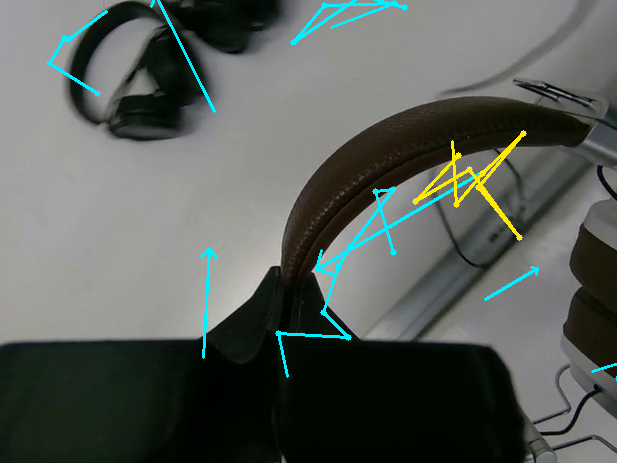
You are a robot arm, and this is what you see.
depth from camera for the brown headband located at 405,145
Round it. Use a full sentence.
The depth of the brown headband located at 405,145 is 11 centimeters.
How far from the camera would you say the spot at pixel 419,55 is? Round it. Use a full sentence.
By my estimate, the spot at pixel 419,55 is 40 centimeters from the camera.
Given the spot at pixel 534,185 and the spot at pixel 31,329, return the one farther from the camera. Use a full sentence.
Of the spot at pixel 534,185 and the spot at pixel 31,329, the one sitting further away is the spot at pixel 31,329.
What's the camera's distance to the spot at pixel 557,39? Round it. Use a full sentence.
The camera is separated from the spot at pixel 557,39 by 38 centimeters.
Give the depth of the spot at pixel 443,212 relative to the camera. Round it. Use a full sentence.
Looking through the camera, the spot at pixel 443,212 is about 39 centimeters away.
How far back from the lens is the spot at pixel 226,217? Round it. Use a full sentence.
The z-distance from the camera to the spot at pixel 226,217 is 43 centimeters.
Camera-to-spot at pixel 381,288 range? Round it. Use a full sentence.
The range from the camera to the spot at pixel 381,288 is 40 centimeters.
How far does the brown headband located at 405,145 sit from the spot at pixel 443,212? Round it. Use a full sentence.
The direct distance between the spot at pixel 443,212 and the brown headband located at 405,145 works out to 30 centimeters.
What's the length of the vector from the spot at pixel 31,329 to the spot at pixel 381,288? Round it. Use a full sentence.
The estimated distance from the spot at pixel 381,288 to the spot at pixel 31,329 is 43 centimeters.
